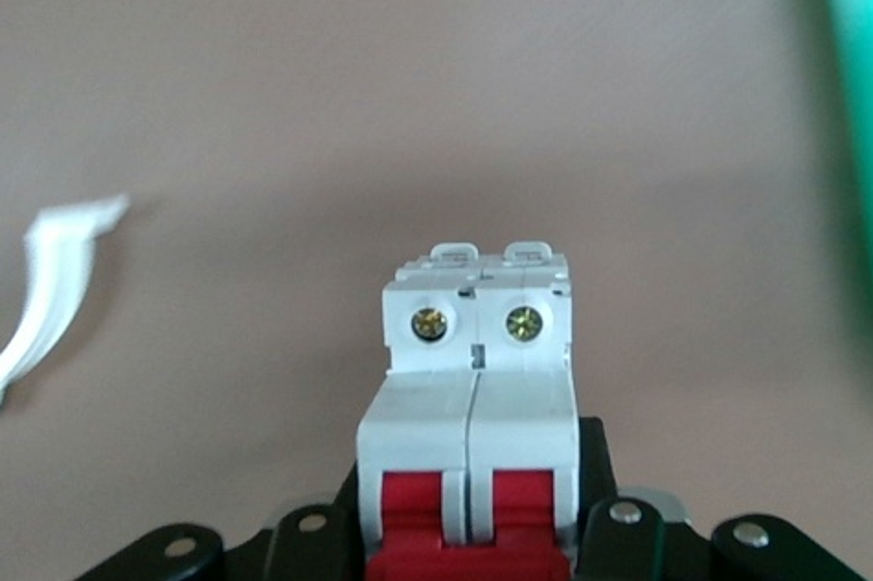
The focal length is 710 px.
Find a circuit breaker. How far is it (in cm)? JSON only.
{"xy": [476, 444], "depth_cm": 11.3}
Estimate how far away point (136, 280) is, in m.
0.262
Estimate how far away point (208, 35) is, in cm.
25.0
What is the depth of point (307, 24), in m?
0.249
